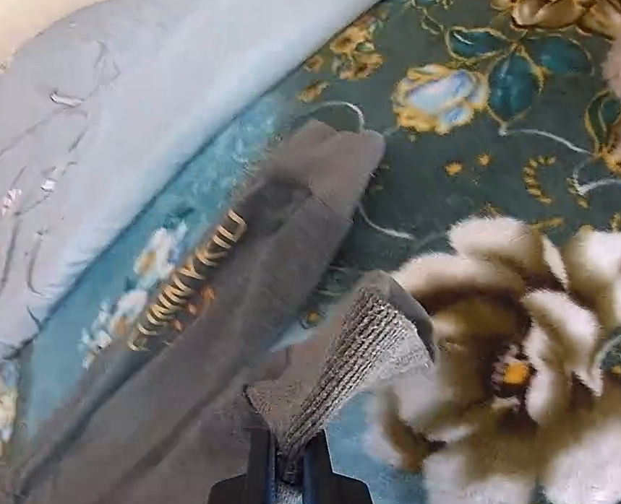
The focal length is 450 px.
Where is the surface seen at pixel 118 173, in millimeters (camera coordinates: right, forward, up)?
(-246, 537, 109)

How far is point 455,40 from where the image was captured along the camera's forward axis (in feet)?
1.046

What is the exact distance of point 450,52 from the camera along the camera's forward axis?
317 millimetres

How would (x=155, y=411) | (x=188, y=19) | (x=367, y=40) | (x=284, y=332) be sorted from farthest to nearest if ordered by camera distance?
(x=188, y=19)
(x=367, y=40)
(x=155, y=411)
(x=284, y=332)

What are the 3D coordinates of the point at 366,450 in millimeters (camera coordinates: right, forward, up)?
(31, 218, -104)

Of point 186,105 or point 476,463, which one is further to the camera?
point 186,105

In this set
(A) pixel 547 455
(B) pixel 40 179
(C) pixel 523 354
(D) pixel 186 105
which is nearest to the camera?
(A) pixel 547 455

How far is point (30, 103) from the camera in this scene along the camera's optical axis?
90.2cm

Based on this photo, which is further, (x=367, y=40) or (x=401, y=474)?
(x=367, y=40)

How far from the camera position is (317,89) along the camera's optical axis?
1.339ft

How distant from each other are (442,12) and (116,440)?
0.489 metres

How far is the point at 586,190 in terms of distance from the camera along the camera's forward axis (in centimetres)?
20.3

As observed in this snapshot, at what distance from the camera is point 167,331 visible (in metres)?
0.366

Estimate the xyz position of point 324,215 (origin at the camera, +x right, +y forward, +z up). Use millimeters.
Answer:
(9, 279, 23)

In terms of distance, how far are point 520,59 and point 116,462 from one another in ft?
1.519

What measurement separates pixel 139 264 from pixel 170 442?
245mm

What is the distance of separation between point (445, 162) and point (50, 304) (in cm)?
60.7

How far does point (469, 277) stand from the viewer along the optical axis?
8.97 inches

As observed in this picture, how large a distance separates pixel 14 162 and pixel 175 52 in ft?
1.841

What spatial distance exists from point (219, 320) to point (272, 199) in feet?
0.320

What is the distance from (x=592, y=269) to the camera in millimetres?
186

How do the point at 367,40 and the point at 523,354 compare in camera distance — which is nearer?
the point at 523,354

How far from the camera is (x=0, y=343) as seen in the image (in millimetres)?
656
